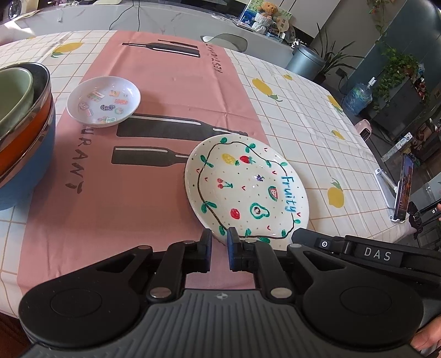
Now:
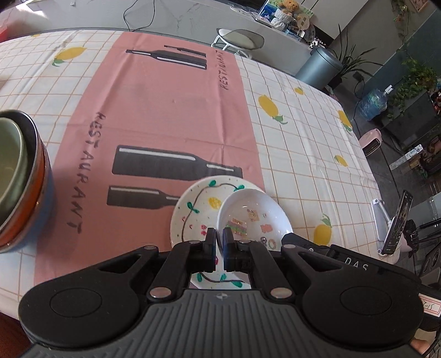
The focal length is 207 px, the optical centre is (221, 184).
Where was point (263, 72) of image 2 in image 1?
[253, 61]
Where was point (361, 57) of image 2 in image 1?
[342, 52]
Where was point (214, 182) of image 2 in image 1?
[225, 139]
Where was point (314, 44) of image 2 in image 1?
[295, 44]
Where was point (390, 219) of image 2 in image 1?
[396, 185]
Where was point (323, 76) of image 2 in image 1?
[307, 73]
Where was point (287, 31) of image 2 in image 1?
[268, 34]
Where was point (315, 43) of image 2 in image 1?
[296, 43]
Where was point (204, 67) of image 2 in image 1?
[198, 56]
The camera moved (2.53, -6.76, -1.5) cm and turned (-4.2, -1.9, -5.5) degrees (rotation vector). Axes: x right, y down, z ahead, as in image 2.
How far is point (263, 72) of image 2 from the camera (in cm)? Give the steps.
Same point in image 1: (253, 61)
Lens distortion: too large to triangulate
Depth by eye ~ 47.8 cm
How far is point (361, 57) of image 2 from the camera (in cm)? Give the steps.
Same point in image 1: (342, 52)
Lens distortion: too large to triangulate
Depth by eye ~ 128.7 cm
